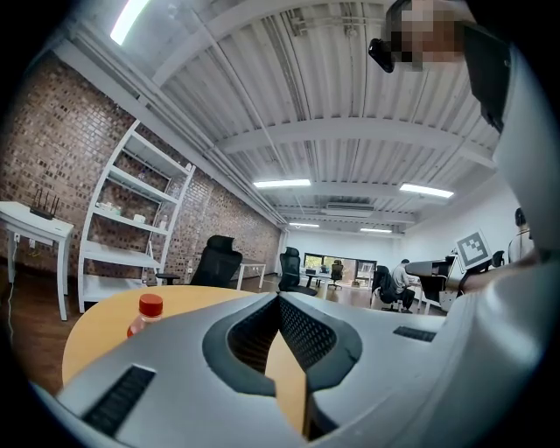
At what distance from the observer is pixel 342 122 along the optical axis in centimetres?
142.4

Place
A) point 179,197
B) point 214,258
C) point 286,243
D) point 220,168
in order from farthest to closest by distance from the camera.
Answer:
1. point 286,243
2. point 220,168
3. point 179,197
4. point 214,258

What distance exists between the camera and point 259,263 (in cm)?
334.1

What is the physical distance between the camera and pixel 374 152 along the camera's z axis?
72.74 inches

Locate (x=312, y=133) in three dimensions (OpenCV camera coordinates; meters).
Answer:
(0.466, -1.218, 1.566)

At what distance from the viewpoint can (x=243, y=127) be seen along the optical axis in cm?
190.1

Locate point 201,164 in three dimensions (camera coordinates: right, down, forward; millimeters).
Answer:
(-1513, -1161, 2266)

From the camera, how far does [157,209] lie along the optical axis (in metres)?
1.598

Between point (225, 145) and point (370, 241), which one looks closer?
point (225, 145)

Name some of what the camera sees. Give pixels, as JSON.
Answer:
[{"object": "bottle", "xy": [146, 313]}]

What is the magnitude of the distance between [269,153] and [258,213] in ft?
7.992

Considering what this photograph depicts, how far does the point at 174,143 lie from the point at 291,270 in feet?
9.764

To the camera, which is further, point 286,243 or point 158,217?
point 286,243

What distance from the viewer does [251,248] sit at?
4.271 metres

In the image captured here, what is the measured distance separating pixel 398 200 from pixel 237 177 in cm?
437.7

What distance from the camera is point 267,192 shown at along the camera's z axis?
3791 mm

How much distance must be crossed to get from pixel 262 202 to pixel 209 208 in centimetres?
171.9

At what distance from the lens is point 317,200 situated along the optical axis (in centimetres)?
411.1
